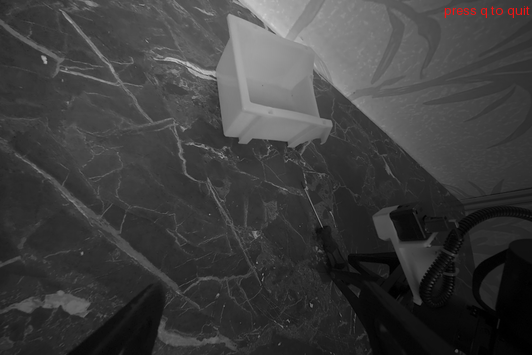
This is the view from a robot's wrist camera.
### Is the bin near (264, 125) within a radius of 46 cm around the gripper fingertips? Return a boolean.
true

